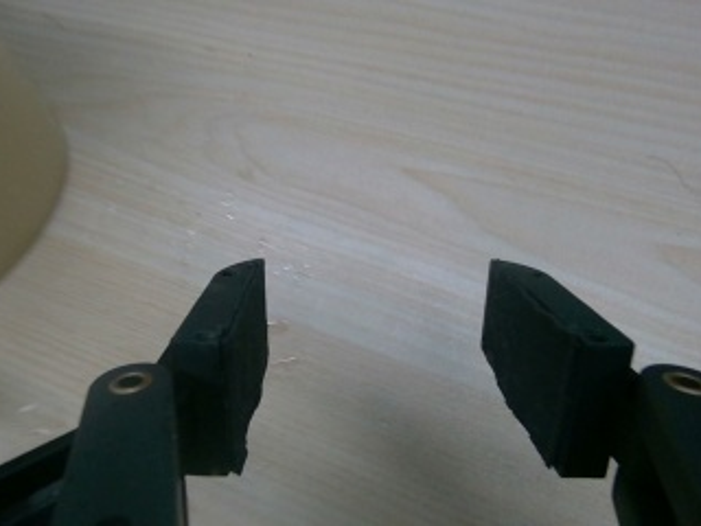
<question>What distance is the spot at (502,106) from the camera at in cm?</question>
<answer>19.2</answer>
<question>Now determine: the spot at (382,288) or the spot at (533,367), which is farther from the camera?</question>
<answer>spot at (382,288)</answer>
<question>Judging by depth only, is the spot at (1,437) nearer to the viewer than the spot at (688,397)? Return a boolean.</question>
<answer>False</answer>
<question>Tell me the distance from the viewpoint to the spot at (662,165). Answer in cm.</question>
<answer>17.4</answer>
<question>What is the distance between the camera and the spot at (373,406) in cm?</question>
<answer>13.3</answer>
